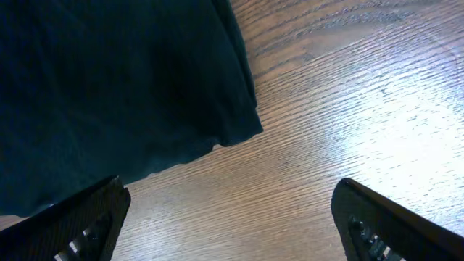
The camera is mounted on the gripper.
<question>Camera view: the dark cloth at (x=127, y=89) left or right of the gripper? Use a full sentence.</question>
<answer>To center on the dark cloth at (x=127, y=89), the arm must translate left.</answer>
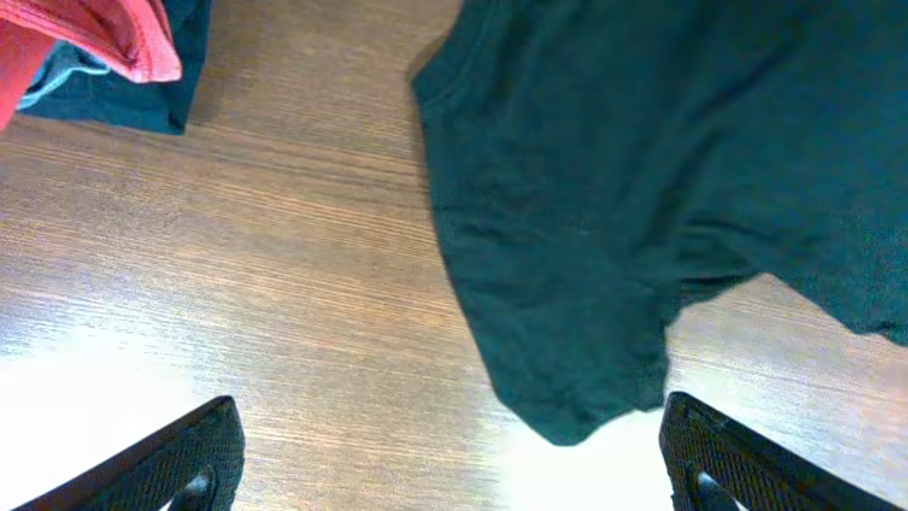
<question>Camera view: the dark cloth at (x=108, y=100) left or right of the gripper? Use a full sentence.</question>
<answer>To center on the dark cloth at (x=108, y=100), the arm must translate left.</answer>
